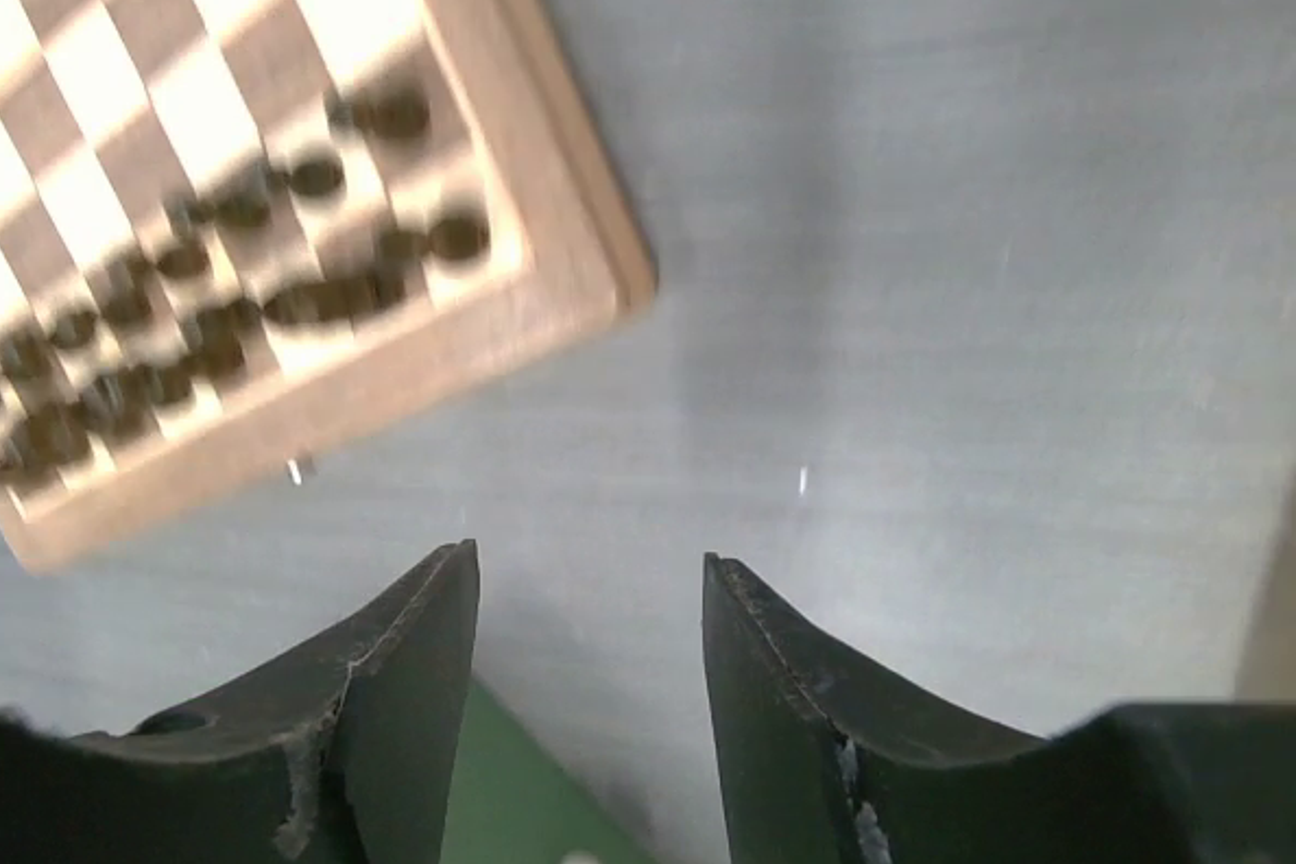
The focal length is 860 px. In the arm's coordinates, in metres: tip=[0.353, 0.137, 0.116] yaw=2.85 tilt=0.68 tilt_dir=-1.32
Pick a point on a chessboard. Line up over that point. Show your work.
Chessboard: at (241, 204)
Going straight down, the gripper lands at: (732, 434)
Error right in the picture ≈ -0.134 m
Error up in the picture ≈ 0.060 m
Picture right, in the arm's axes = (cos(yaw), sin(yaw)) = (cos(2.85), sin(2.85)) = (-0.958, 0.287)
Picture up, in the arm's axes = (-sin(yaw), cos(yaw)) = (-0.287, -0.958)
Move = error right * picture right + error up * picture up = -0.134 * (-0.958, 0.287) + 0.060 * (-0.287, -0.958) = (0.111, -0.096) m
Target = tip + move = (0.353, 0.137) + (0.111, -0.096) = (0.464, 0.041) m
Length of the move = sqrt(0.111^2 + (-0.096)^2) = 0.147 m
Lined up before the move (within 0.02 m)? 0.147 >= 0.02, so no
